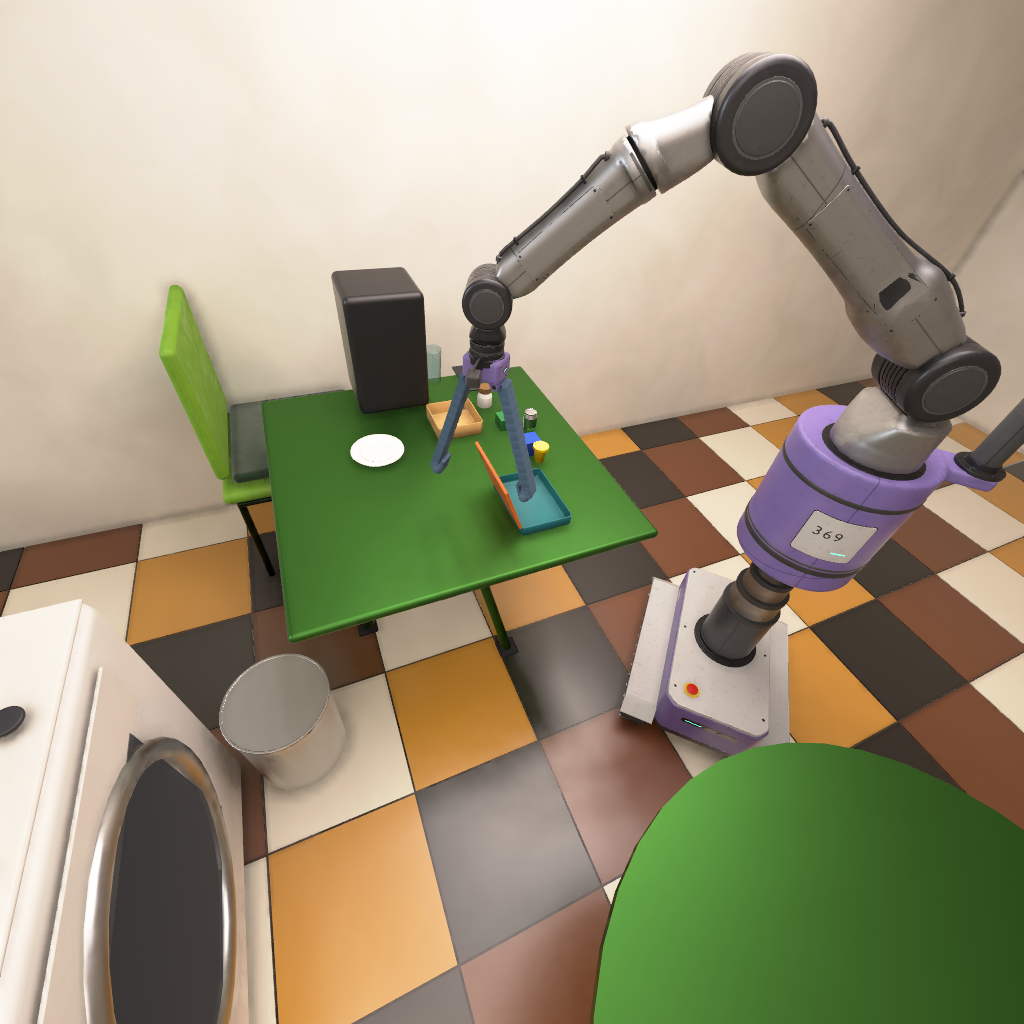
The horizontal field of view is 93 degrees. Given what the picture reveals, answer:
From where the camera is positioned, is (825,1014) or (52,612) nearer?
(825,1014)

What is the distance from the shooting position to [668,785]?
1.479 m

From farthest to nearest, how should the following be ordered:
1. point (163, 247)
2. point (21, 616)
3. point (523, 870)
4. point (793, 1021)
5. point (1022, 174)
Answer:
point (1022, 174) > point (163, 247) > point (523, 870) > point (21, 616) > point (793, 1021)

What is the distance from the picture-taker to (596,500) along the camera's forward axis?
1309 mm

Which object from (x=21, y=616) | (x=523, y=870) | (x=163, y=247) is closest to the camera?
(x=21, y=616)

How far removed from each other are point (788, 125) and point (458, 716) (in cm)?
159.4

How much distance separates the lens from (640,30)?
1565 millimetres

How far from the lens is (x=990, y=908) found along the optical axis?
2.394 ft

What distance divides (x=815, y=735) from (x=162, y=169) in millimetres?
2639

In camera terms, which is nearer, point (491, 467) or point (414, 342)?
point (491, 467)

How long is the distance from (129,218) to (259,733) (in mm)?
1484

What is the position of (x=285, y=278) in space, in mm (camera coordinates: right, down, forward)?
(-771, -795, 1646)

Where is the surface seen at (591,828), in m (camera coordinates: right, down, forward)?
(0.227, 0.905, 1.383)

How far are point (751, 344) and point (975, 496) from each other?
4.745 feet

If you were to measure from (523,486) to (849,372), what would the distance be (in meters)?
3.417

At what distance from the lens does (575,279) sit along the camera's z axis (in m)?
2.073

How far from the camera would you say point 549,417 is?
1576mm

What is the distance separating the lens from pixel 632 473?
2.540m

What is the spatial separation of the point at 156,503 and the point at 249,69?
156.5 cm

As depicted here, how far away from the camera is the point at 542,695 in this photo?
5.414 feet

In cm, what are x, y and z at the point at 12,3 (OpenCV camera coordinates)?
(-111.3, -113.3, 107.7)

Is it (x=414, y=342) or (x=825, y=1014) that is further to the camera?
(x=414, y=342)

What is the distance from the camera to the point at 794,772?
2.781 feet
